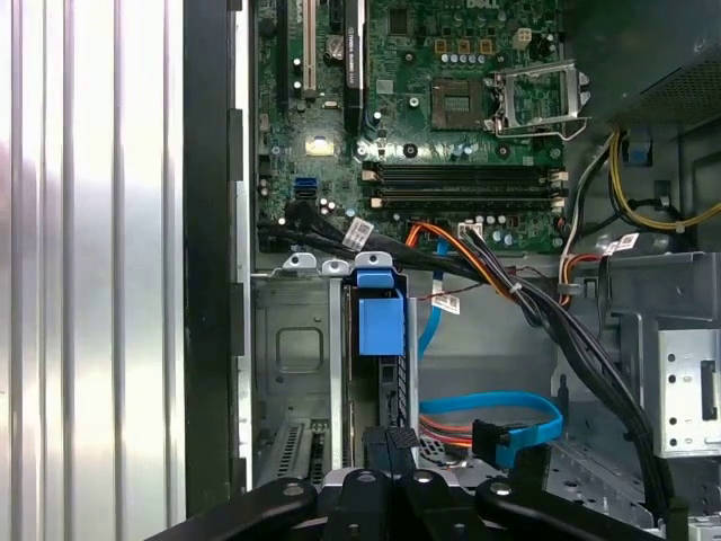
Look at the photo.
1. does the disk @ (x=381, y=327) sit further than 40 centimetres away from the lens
No.
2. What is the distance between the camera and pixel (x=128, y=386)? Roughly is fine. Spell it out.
Thirty-six centimetres.
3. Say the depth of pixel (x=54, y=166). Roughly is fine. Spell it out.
Thirty-six centimetres.
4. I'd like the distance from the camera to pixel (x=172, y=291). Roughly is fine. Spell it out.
Thirty-six centimetres.
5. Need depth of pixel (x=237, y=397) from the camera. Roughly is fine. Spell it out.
Nineteen centimetres.
